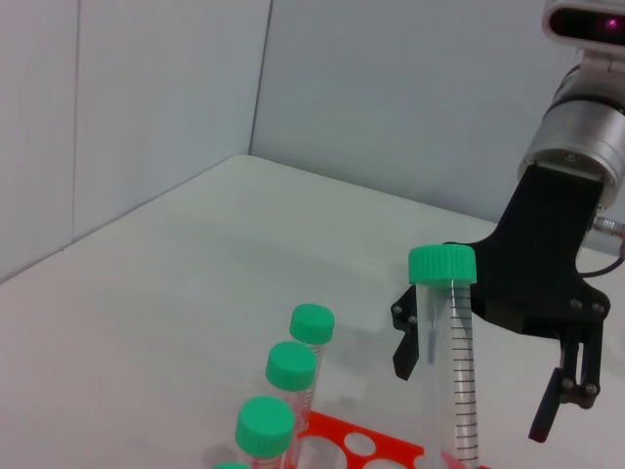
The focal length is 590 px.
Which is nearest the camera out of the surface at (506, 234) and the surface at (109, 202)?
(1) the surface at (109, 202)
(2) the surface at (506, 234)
(2)
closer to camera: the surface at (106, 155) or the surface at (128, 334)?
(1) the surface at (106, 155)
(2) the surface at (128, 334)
(2)
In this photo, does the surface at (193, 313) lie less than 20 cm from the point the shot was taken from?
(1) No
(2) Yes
(1)
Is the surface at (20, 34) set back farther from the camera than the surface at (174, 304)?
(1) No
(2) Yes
(1)
